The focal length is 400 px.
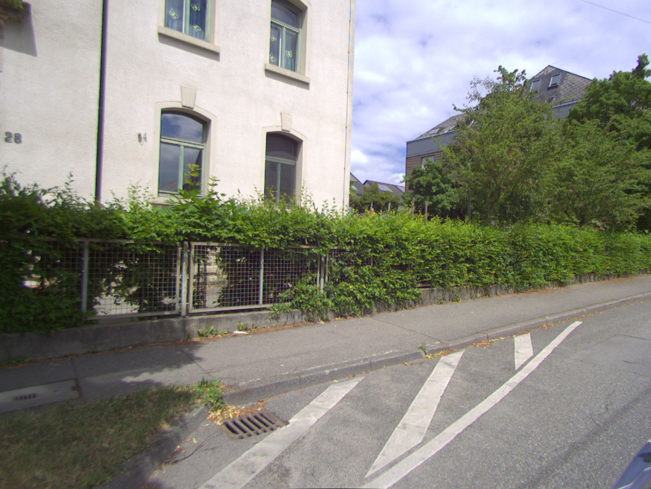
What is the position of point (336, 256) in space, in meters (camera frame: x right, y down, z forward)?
(0.23, 0.23, 8.12)

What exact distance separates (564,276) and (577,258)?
984 mm

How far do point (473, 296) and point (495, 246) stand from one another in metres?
1.43

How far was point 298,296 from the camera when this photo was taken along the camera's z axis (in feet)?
21.6

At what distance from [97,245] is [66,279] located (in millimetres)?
485

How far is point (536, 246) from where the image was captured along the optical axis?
1127 cm

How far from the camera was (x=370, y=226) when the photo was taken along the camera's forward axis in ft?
24.4

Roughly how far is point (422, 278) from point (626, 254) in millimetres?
11843

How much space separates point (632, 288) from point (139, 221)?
12.9 m

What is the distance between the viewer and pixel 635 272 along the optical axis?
1622 centimetres

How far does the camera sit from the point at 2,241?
4.48 m

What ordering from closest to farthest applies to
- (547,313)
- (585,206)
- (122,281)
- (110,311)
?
1. (122,281)
2. (110,311)
3. (547,313)
4. (585,206)

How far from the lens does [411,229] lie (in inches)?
328

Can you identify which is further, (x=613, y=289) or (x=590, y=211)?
(x=590, y=211)

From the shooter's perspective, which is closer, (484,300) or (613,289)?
(484,300)

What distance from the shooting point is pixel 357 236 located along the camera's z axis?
7355mm

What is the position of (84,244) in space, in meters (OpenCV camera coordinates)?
(-2.88, 0.00, 4.90)

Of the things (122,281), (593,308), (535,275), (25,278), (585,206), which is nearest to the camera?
(25,278)

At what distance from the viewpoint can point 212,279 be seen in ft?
19.6

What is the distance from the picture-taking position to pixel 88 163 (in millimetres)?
8214

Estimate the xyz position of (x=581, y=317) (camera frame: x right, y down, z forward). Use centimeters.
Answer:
(511, 141, 794)

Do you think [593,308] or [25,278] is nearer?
[25,278]

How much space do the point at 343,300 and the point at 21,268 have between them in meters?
4.49
